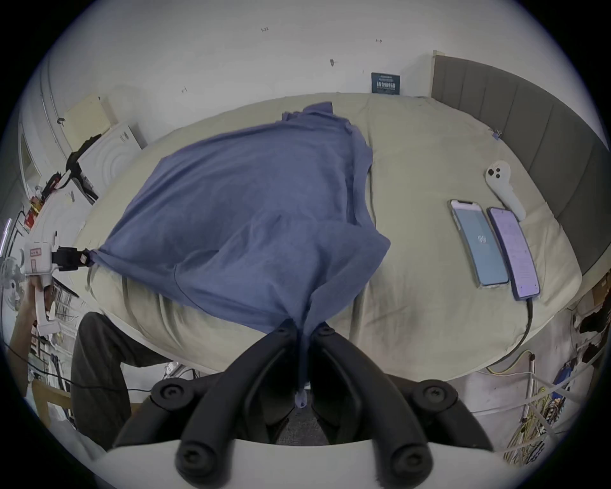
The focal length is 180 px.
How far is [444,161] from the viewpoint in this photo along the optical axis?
10.69 inches

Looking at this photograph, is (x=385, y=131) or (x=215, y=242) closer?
(x=215, y=242)

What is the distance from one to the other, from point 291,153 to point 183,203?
224mm

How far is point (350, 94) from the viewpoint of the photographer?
0.667 metres

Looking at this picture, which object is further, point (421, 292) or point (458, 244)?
point (458, 244)

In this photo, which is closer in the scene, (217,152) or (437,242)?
(437,242)

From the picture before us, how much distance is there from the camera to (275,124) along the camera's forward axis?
0.385m

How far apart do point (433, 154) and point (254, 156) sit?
37.1 centimetres

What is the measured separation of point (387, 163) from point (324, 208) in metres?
0.166

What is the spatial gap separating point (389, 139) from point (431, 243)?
0.882 ft

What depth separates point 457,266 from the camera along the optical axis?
0.169 metres

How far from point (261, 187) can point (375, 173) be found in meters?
0.186

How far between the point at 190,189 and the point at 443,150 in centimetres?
54.7

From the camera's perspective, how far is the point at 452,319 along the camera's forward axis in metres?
0.140

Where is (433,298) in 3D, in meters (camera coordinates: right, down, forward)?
(0.137, 0.057, 0.156)

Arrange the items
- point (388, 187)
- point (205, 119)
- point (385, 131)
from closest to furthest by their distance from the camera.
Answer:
1. point (388, 187)
2. point (385, 131)
3. point (205, 119)

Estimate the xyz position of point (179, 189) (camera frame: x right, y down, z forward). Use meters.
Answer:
(-0.263, -0.116, 0.307)

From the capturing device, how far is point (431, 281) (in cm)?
16.6

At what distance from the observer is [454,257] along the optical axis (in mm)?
175

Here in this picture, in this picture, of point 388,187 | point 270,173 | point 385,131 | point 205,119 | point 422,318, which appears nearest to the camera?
point 422,318

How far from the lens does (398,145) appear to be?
0.308 m

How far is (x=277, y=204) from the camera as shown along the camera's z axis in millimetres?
244

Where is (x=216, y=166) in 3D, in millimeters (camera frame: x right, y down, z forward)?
(-187, -164, 328)
